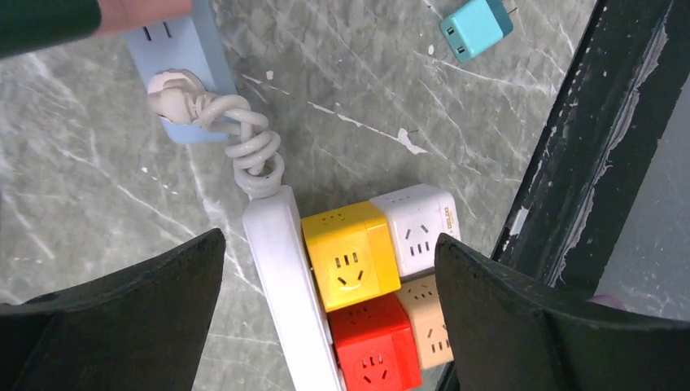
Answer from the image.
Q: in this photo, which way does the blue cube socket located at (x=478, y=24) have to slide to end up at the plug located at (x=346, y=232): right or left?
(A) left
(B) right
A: A
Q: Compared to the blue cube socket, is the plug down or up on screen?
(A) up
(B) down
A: B
